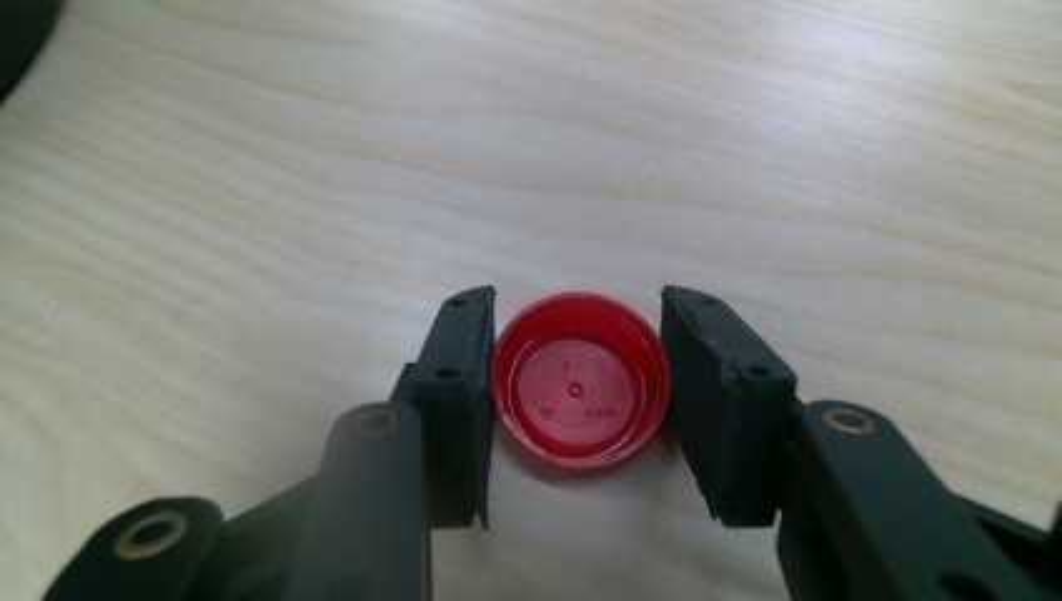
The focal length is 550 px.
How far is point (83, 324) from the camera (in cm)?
12.0
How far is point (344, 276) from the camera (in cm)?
12.4
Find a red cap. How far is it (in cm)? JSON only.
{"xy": [579, 379], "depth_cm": 9.3}
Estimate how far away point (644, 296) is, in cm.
12.1
